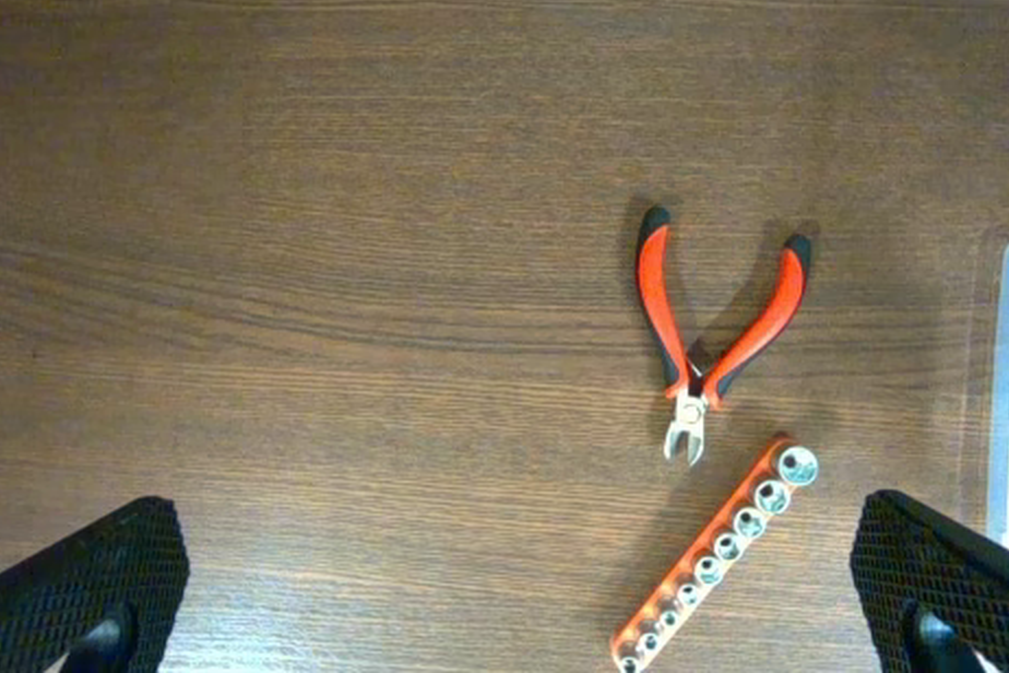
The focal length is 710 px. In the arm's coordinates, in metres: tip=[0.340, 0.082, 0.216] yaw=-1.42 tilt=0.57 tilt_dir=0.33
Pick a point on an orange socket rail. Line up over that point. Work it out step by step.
Orange socket rail: pixel (787, 464)
Spot straight below the gripper: (578, 408)
Error right in the picture: about 0.089 m
Error up in the picture: about -0.022 m
Picture right, in the arm's axes = (cos(yaw), sin(yaw)) = (cos(-1.42), sin(-1.42)) = (0.150, -0.989)
Picture up, in the arm's axes = (-sin(yaw), cos(yaw)) = (0.989, 0.150)
Move = error right * picture right + error up * picture up = 0.089 * (0.150, -0.989) + (-0.022) * (0.989, 0.150) = (-0.008, -0.091) m
Goal = tip + move = (0.340, 0.082) + (-0.008, -0.091) = (0.332, -0.009) m
Length of the move = sqrt((-0.008)^2 + (-0.091)^2) = 0.091 m
Lined up already (within 0.02 m)? 0.091 >= 0.02, so no
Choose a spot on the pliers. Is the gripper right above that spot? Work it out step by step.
Pliers: pixel (699, 390)
Spot straight below the gripper: (578, 408)
Error right in the picture: about 0.053 m
Error up in the picture: about 0.009 m
Picture right, in the arm's axes = (cos(yaw), sin(yaw)) = (cos(-1.42), sin(-1.42)) = (0.150, -0.989)
Picture up, in the arm's axes = (-sin(yaw), cos(yaw)) = (0.989, 0.150)
Move = error right * picture right + error up * picture up = 0.053 * (0.150, -0.989) + 0.009 * (0.989, 0.150) = (0.017, -0.051) m
Goal = tip + move = (0.340, 0.082) + (0.017, -0.051) = (0.357, 0.031) m
Length of the move = sqrt(0.017^2 + (-0.051)^2) = 0.054 m
Lined up (within 0.02 m)? 0.054 >= 0.02, so no
